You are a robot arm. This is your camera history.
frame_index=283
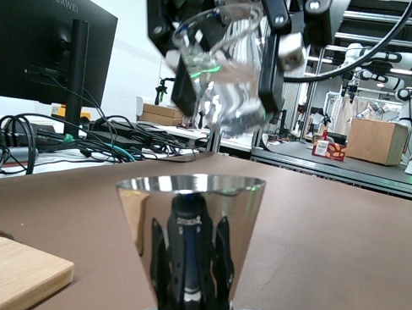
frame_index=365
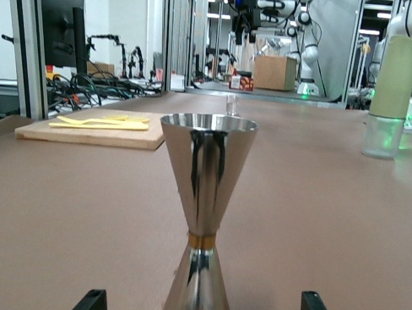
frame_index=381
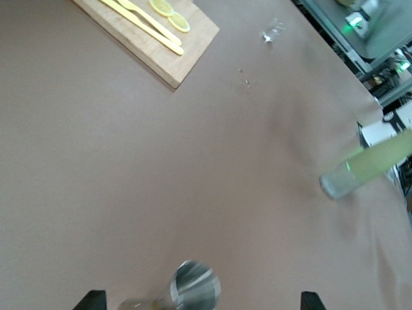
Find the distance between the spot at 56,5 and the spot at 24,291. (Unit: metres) 0.437
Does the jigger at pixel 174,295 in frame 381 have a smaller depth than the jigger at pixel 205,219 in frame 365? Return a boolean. False
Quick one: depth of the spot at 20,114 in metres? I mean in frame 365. 0.702
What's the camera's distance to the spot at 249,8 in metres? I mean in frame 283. 0.227
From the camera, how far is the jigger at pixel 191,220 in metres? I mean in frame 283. 0.089
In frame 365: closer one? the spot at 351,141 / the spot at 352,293 spot at 352,293
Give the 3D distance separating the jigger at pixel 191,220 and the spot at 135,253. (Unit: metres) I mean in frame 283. 0.289
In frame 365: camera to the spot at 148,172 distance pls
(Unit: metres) 0.444
